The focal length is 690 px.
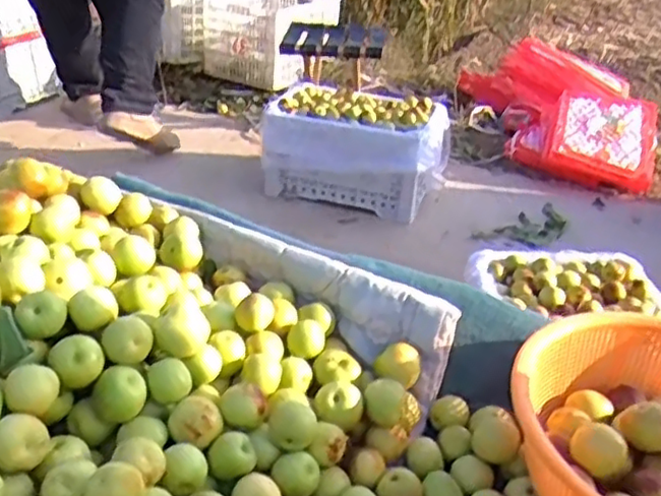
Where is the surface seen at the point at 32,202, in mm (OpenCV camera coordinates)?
(-271, -41, 630)

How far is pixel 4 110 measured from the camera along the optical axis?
2.467m

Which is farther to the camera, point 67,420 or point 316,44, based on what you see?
point 316,44

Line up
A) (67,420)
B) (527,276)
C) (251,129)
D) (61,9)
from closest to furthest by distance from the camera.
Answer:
(67,420) < (527,276) < (61,9) < (251,129)

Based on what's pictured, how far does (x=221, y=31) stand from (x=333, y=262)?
2.169 meters

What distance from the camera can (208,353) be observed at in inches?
22.13

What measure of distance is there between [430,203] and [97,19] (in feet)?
3.905

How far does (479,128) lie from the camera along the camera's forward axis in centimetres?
257.8

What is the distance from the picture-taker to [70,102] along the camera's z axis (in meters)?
2.534

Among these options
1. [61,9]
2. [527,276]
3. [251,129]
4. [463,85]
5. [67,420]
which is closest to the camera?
[67,420]

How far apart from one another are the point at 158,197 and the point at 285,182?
1179 mm

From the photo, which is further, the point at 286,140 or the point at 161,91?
the point at 161,91

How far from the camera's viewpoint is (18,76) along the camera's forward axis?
2532mm

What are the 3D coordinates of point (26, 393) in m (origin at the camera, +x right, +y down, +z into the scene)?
(-0.208, 0.100, 0.476)

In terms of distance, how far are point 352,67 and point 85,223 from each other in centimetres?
195.2

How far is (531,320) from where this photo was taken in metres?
0.675

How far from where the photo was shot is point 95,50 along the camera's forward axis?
223.1cm

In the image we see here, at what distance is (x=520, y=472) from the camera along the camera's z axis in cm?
59.1

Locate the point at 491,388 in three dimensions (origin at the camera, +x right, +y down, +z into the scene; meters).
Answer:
(0.155, 0.136, 0.669)

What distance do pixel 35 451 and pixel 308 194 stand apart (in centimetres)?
153.8

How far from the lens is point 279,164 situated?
1935 mm

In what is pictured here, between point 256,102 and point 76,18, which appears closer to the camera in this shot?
point 76,18

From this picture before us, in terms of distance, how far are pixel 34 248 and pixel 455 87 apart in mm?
2454
